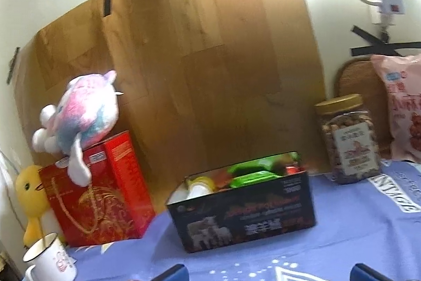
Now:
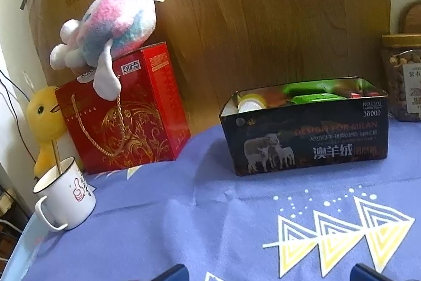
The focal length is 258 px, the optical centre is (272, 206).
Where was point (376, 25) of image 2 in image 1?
[312, 94]
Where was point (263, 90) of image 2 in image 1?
[211, 172]
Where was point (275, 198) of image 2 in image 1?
[212, 272]
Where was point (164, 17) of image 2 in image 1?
[125, 106]
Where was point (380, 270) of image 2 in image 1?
out of view
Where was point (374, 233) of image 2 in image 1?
out of view
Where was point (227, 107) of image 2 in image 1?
[177, 192]
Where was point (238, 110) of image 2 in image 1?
[188, 193]
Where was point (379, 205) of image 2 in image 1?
[298, 272]
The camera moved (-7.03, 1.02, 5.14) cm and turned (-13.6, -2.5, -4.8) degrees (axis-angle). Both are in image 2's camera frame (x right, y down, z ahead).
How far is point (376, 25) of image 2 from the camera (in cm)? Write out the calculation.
Match in image 1: (312, 94)
Lens distortion: too large to triangulate
Estimated depth ~ 35.9 cm
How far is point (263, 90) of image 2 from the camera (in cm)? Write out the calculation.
Match in image 1: (211, 172)
Lens distortion: too large to triangulate
Estimated depth ~ 37.7 cm
